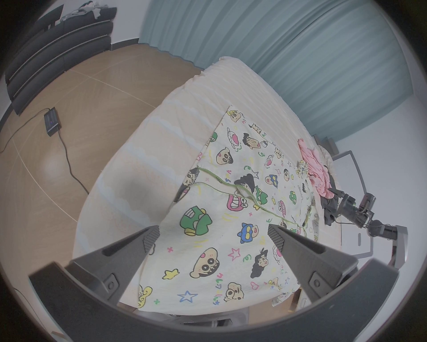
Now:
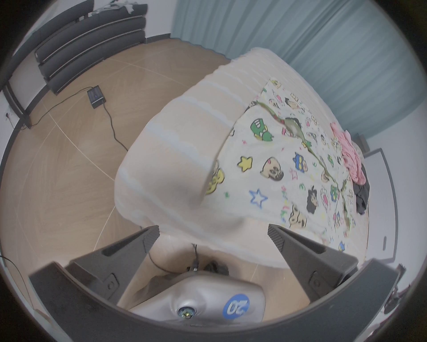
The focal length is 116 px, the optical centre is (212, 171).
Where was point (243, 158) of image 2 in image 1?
[168, 271]
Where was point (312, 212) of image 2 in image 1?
[258, 275]
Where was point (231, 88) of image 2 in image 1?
[163, 152]
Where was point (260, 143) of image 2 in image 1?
[190, 244]
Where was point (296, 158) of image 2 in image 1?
[242, 231]
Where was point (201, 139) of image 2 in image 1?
hidden
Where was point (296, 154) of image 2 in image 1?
[243, 225]
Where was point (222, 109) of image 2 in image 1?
[145, 202]
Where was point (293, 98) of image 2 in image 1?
[254, 131]
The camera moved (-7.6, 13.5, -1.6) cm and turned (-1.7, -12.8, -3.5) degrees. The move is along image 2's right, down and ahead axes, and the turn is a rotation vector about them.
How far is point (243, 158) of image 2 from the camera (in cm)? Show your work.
In image 1: (168, 271)
Lens distortion: too large to triangulate
Depth by eye: about 14.3 cm
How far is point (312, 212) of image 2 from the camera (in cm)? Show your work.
In image 1: (258, 275)
Lens distortion: too large to triangulate
Depth by eye: about 16.7 cm
